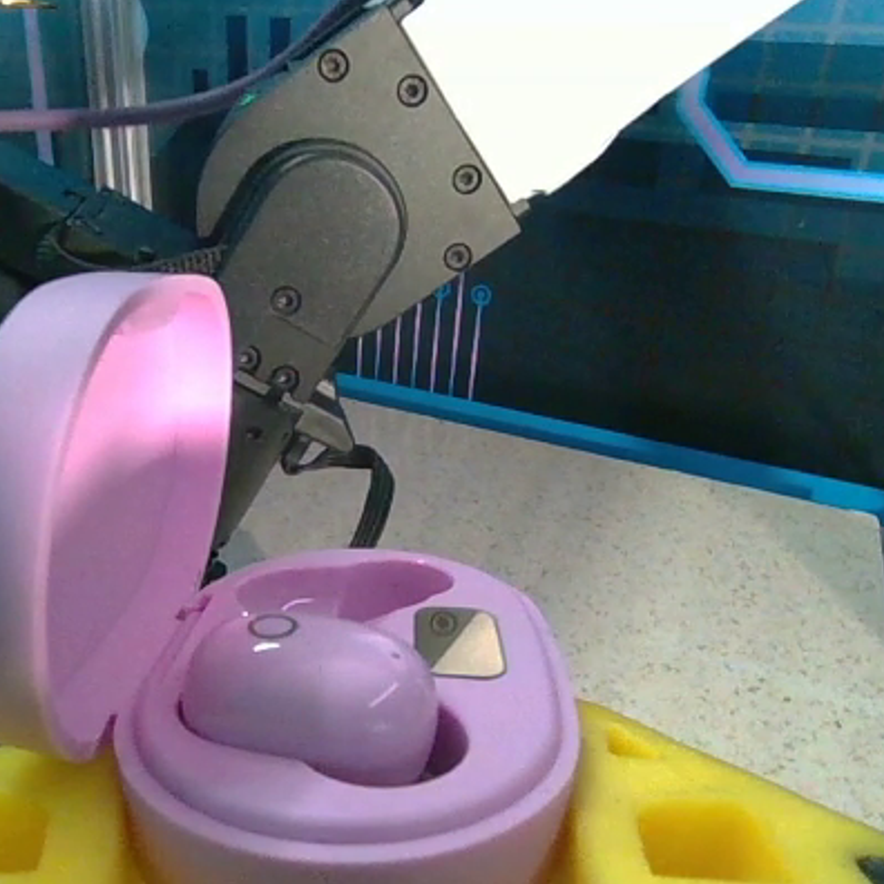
Which way must the lilac earbud move to reach the lilac charging case at pixel (x=81, y=487), left or right?
A) left
B) right
A) left
vertically in the picture, does the lilac earbud go down or up to reach the lilac charging case at pixel (x=81, y=487)?
A) down
B) up
B) up
